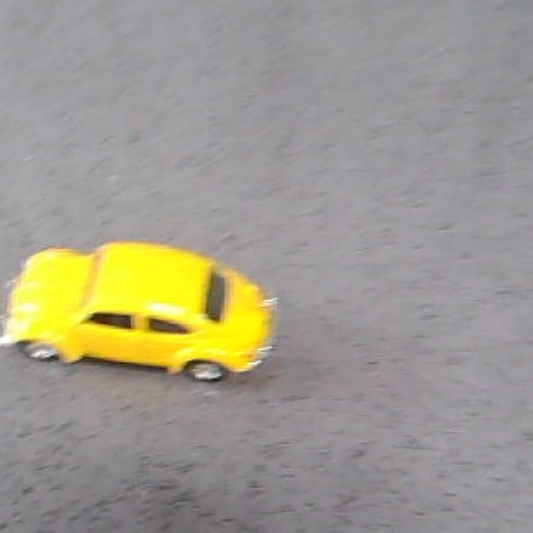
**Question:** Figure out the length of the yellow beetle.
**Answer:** 10.8 cm

